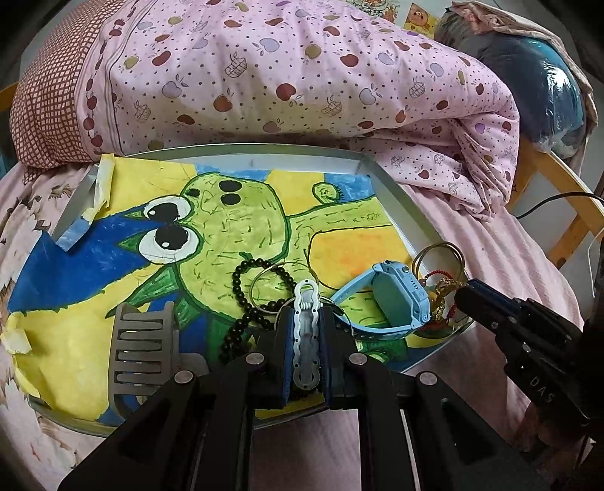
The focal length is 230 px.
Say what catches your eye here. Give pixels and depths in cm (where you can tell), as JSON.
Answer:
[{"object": "rolled pink apple-print quilt", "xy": [283, 76], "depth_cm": 17.2}, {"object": "shallow white tray", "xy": [400, 193], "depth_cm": 25.0}, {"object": "thin ring bangle", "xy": [264, 280]}, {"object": "pale blue-white hair clip", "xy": [305, 336], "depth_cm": 10.6}, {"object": "blue smartwatch", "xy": [400, 295], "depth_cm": 14.4}, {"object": "dark bead bracelet", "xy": [241, 302]}]

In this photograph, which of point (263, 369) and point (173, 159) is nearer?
point (263, 369)

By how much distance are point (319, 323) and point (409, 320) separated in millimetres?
73

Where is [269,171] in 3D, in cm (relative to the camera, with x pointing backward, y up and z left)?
(-25.7, 9.6, 3.9)

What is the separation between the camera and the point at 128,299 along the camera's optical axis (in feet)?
0.422

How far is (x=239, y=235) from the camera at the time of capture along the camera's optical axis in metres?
0.191

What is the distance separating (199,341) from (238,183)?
0.170 metres

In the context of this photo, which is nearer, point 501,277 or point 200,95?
point 200,95

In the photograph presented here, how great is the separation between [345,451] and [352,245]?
17.1 cm

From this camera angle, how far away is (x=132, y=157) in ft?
0.608

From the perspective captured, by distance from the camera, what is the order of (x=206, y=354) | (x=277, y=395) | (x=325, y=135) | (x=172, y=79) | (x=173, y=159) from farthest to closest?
(x=325, y=135) > (x=173, y=159) > (x=172, y=79) > (x=206, y=354) > (x=277, y=395)

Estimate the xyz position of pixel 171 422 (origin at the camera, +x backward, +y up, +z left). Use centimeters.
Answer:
(-4.3, -4.5, 3.5)

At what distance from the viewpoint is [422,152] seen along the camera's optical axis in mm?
311

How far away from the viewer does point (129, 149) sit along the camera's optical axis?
0.192 m

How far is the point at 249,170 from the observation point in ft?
0.825

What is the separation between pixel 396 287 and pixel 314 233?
9.5 cm

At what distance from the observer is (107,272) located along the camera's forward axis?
13.5 centimetres

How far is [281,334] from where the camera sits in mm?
89
